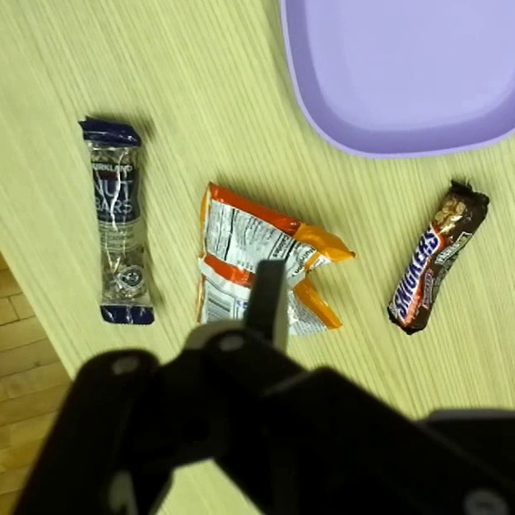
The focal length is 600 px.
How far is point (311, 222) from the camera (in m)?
0.48
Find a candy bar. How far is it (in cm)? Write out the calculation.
Pixel: (435, 259)
Endpoints: (399, 326), (473, 190)
Span in the image = √((473 - 399)² + (326 - 190)²) = 155 px
Real span ≈ 12.0 cm
Distance = focal length × real span / span in the image = 600 × 12.0 / 155 = 46.5 cm
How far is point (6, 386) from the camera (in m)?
1.37
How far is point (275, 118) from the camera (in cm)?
45.1
